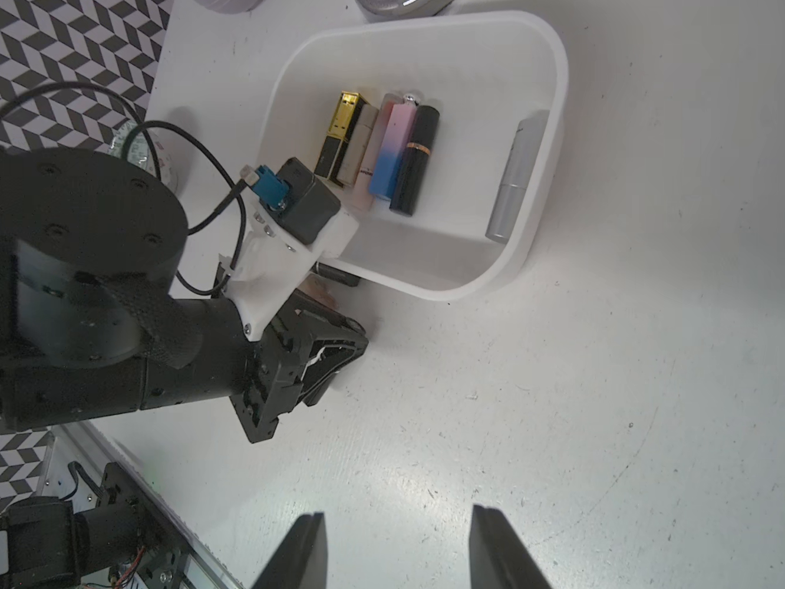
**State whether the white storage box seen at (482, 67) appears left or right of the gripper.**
Right.

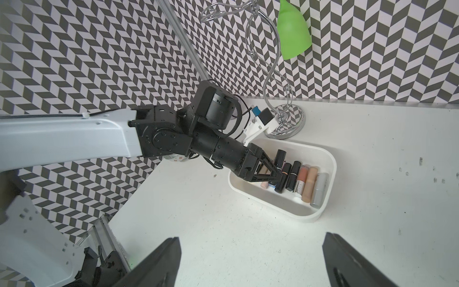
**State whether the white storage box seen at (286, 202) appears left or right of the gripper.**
Right.

